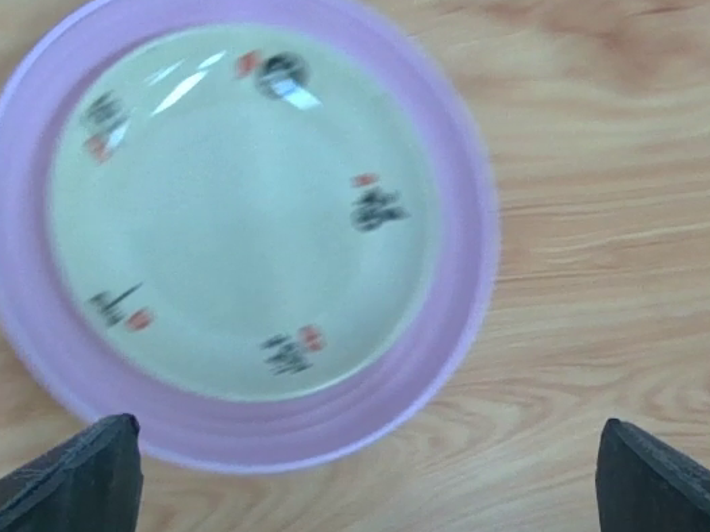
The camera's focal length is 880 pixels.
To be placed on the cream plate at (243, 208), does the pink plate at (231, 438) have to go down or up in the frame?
Up
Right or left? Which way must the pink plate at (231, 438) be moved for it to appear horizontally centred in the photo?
Right
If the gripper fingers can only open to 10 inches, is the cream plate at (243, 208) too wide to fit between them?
No
